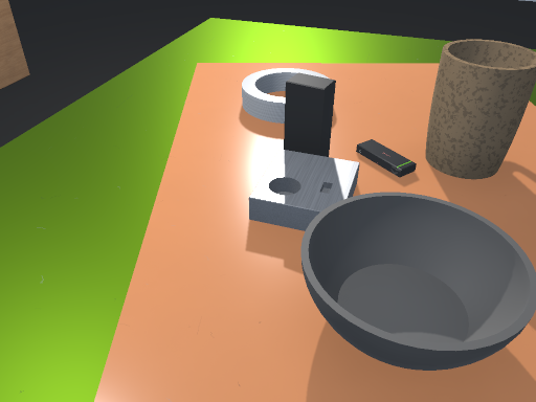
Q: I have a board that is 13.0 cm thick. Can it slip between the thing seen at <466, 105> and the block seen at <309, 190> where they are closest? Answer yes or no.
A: no
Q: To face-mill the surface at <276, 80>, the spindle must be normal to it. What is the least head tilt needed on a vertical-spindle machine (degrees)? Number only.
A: 90
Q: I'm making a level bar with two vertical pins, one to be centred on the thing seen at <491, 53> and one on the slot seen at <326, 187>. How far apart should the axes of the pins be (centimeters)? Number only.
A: 16.1
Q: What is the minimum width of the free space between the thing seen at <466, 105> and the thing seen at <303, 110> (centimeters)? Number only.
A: 8.9
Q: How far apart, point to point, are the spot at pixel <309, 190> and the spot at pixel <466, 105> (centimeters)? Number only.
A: 14.9
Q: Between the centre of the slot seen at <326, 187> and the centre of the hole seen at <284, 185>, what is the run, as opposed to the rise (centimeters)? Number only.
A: 3.3
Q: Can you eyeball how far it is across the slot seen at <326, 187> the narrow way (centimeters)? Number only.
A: 0.7
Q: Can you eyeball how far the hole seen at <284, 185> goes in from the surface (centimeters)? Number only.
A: 1.4
